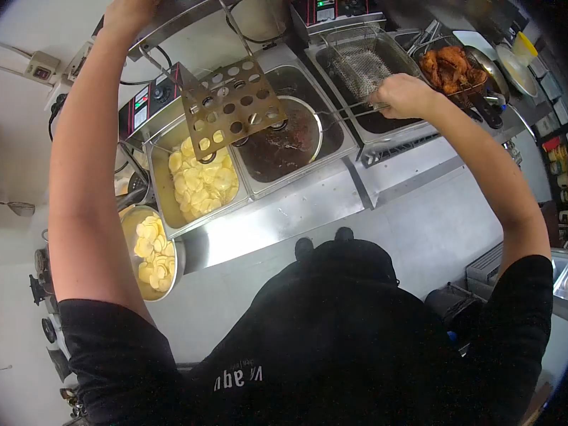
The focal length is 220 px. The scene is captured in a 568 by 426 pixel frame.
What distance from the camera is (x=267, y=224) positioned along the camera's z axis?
2.125ft

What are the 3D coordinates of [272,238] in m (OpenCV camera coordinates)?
(-0.034, 0.077, 0.658)

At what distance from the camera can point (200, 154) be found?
360 mm

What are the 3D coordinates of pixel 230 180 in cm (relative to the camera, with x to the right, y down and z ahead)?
(-14.9, -9.1, 60.0)

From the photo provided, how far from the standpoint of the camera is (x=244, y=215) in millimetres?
651

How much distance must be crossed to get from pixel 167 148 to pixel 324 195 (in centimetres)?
53.8

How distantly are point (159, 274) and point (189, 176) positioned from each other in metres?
0.373

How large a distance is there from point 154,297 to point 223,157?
0.590 meters

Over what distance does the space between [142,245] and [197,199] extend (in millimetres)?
336

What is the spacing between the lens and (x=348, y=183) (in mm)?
603

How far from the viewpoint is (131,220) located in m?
0.696

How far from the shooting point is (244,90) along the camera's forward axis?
359 millimetres

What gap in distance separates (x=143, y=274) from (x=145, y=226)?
7.37 inches

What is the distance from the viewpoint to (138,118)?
19.05 inches

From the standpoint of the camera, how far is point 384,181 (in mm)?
618

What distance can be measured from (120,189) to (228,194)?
21.59 inches

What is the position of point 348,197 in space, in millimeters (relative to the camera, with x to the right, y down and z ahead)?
(184, -46, 601)

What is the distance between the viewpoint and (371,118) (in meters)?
0.592
